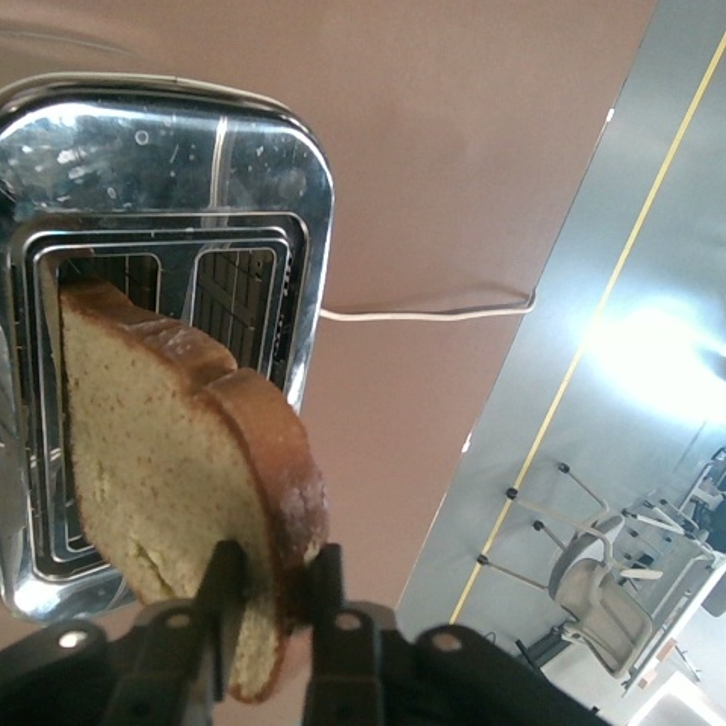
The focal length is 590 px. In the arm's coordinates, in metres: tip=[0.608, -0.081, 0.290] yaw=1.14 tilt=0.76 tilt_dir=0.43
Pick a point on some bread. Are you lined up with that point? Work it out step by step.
Bread: pixel (189, 449)
Going straight down, the gripper lands at: (20, 254)
Gap right in the image ~ -0.008 m (measured parallel to the ground, though from here the point appears right of the landing spot)
Gap up in the image ~ 0.028 m (measured parallel to the ground, though from here the point appears below the landing spot)
Image right, in the arm's axes = (cos(yaw), sin(yaw)) = (cos(1.14), sin(1.14)) = (0.418, 0.909)
Image up, in the arm's axes = (-sin(yaw), cos(yaw)) = (-0.909, 0.418)
Move = gap right * image right + gap up * image up = -0.008 * (0.418, 0.909) + 0.028 * (-0.909, 0.418) = (-0.029, 0.004) m
Target = tip + move = (0.608, -0.081) + (-0.029, 0.004) = (0.579, -0.077) m
Distance to move = sqrt((-0.029)**2 + 0.004**2) = 0.029 m
Lined up (within 0.02 m)? 0.029 >= 0.02, so no
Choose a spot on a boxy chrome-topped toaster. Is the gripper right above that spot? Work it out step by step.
Boxy chrome-topped toaster: pixel (52, 162)
Going straight down, the gripper lands at: (20, 254)
Gap right in the image ~ -0.009 m (measured parallel to the ground, though from here the point appears right of the landing spot)
Gap up in the image ~ 0.093 m
Image right, in the arm's axes = (cos(yaw), sin(yaw)) = (cos(1.14), sin(1.14)) = (0.418, 0.909)
Image up, in the arm's axes = (-sin(yaw), cos(yaw)) = (-0.909, 0.418)
Move = gap right * image right + gap up * image up = -0.009 * (0.418, 0.909) + 0.093 * (-0.909, 0.418) = (-0.088, 0.031) m
Target = tip + move = (0.608, -0.081) + (-0.088, 0.031) = (0.520, -0.050) m
Distance to move = sqrt((-0.088)**2 + 0.031**2) = 0.093 m
Lined up (within 0.02 m)? 0.093 >= 0.02, so no
